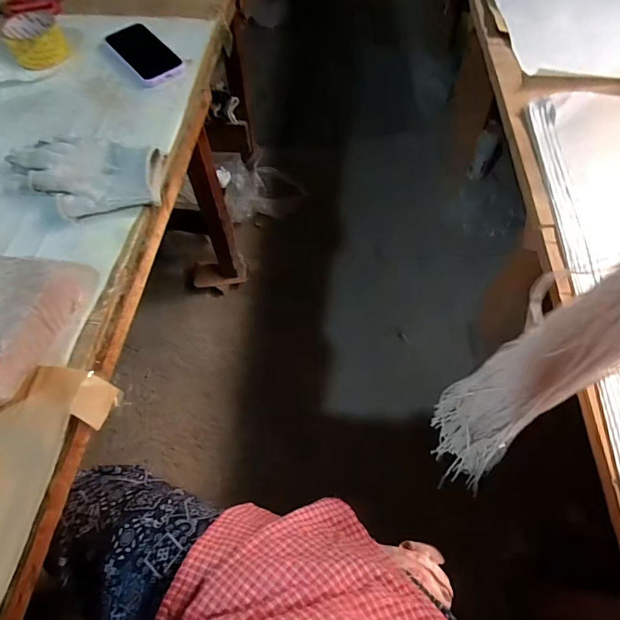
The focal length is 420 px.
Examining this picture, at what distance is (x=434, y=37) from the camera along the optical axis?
1.732 metres

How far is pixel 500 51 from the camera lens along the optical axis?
3.005 ft

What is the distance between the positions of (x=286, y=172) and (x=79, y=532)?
50.49 inches

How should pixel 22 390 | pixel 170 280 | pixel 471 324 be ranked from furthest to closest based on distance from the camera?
pixel 170 280, pixel 471 324, pixel 22 390

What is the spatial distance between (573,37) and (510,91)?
0.308 m

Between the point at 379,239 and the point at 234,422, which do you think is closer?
the point at 234,422

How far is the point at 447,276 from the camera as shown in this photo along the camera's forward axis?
121.1cm

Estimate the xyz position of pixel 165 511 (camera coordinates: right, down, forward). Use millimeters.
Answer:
(-155, 216, 435)

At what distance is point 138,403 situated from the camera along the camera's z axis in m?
1.109

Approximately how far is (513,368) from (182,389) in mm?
857

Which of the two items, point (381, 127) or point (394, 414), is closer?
point (394, 414)

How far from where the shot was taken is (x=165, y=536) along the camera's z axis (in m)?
0.409

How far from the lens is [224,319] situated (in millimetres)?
1209

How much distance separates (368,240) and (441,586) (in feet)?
3.278

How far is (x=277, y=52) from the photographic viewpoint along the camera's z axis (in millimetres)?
1570

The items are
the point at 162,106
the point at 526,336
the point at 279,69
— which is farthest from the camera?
the point at 279,69

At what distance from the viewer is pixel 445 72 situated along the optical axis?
1.748 meters

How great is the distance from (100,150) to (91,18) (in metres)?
0.383

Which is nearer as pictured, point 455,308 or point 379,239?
point 455,308

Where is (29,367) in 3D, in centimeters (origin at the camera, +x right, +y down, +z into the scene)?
(-27.3, 5.6, 40.2)

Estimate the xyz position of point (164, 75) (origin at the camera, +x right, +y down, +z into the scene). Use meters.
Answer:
(-0.223, -0.358, 0.656)

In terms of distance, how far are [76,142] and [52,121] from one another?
0.092 metres

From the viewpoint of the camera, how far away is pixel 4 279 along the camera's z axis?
399 mm
